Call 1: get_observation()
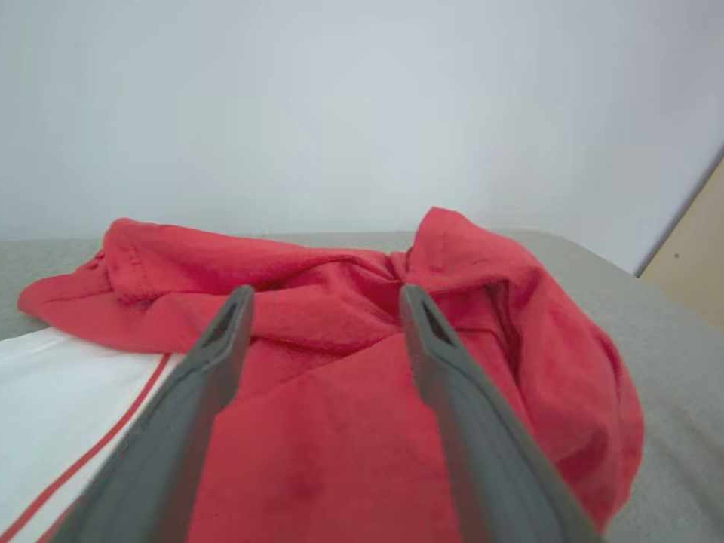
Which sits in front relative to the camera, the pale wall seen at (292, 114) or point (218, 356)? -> Point (218, 356)
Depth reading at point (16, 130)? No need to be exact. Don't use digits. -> Thirty-four centimetres
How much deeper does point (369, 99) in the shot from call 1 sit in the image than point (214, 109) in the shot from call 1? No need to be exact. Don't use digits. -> Ten centimetres
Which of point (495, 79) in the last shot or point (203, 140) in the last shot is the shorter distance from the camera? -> Point (203, 140) in the last shot
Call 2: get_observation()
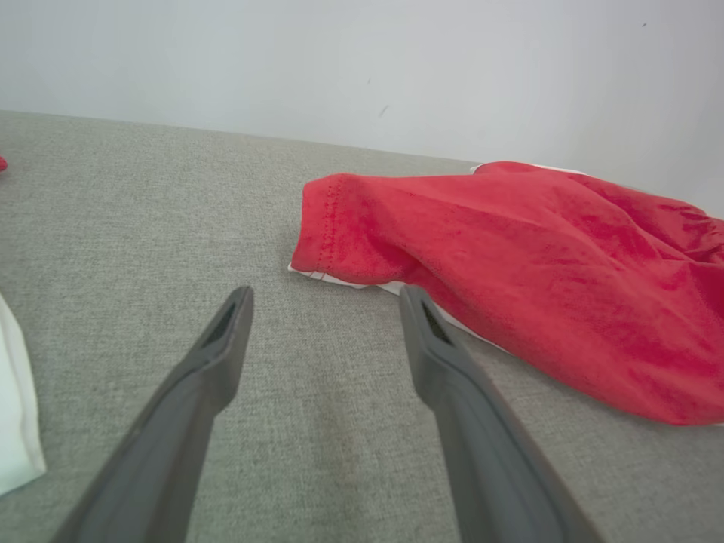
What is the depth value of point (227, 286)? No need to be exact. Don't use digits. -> Sixteen centimetres
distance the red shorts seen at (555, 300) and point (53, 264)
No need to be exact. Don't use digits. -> Twenty-two centimetres
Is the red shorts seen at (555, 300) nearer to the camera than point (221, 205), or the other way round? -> The red shorts seen at (555, 300)
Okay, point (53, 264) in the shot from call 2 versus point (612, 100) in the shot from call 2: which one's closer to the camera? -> Point (53, 264) in the shot from call 2
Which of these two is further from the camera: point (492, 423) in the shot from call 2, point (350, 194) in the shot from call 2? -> Point (350, 194) in the shot from call 2
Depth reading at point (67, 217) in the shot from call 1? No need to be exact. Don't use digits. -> Forty centimetres
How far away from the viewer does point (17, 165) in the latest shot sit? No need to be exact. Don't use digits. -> Nineteen centimetres
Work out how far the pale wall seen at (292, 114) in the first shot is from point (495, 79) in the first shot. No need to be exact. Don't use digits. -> Thirty-four centimetres
